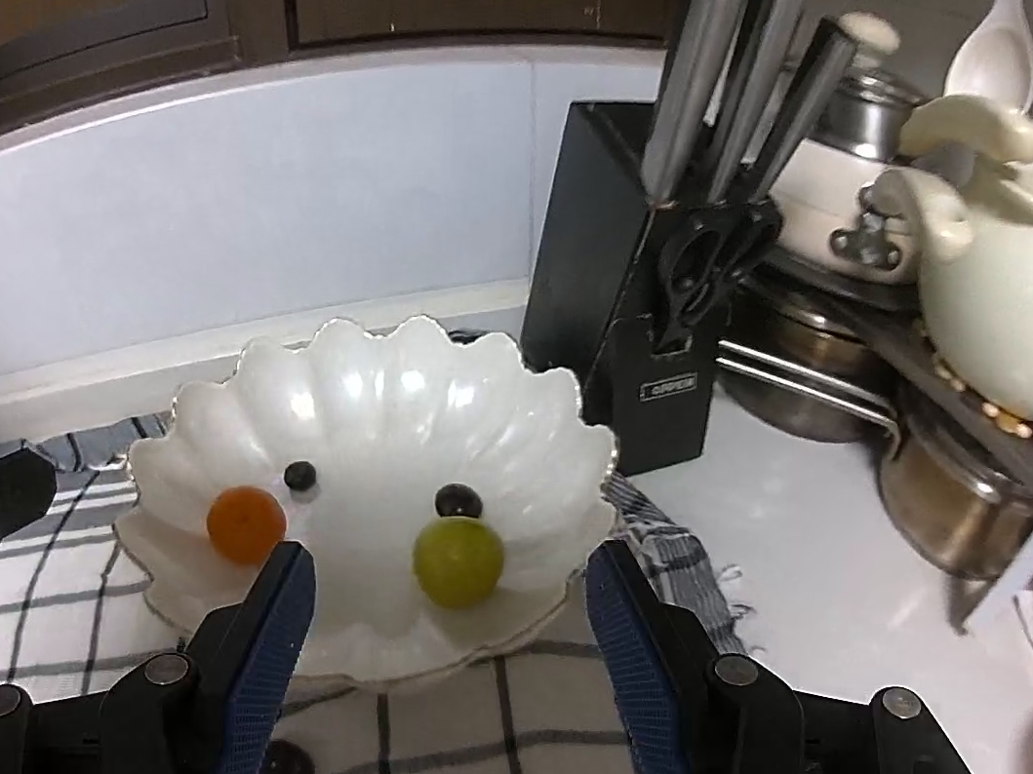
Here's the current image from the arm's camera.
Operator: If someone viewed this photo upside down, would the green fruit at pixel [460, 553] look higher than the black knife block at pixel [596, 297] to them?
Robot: yes
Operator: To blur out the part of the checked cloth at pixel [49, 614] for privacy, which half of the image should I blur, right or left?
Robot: left
